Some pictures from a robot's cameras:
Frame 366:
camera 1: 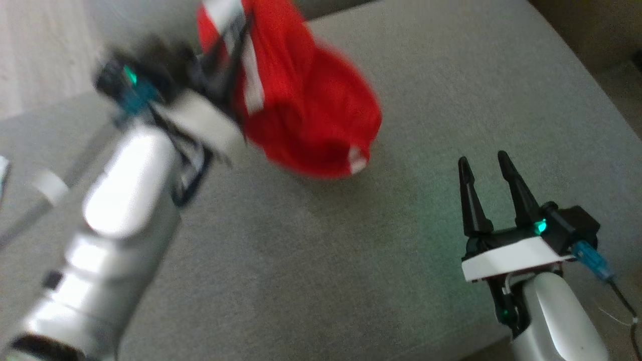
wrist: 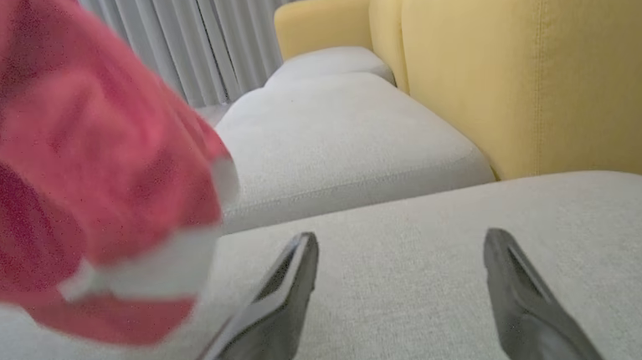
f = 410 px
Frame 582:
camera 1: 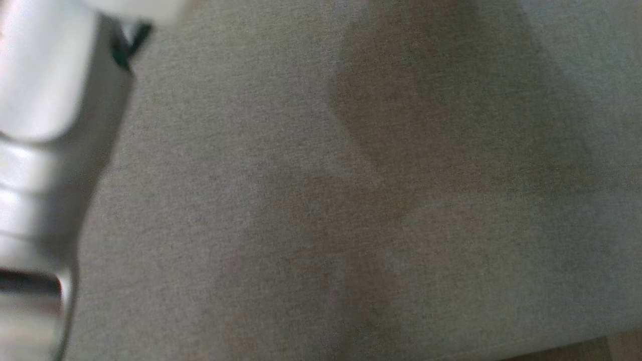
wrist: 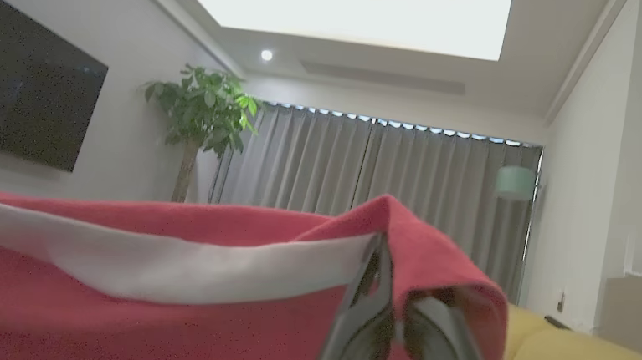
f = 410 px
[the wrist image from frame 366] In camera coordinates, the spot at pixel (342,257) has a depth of 34.9 cm.
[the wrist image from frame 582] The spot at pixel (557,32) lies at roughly 242.2 cm from the camera.
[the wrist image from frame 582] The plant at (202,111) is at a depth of 334.6 cm.
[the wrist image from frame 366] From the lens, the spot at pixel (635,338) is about 20.3 cm away.
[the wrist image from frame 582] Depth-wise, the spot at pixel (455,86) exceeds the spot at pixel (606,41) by 144.0 cm.
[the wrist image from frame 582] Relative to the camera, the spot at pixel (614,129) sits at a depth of 162.4 cm.
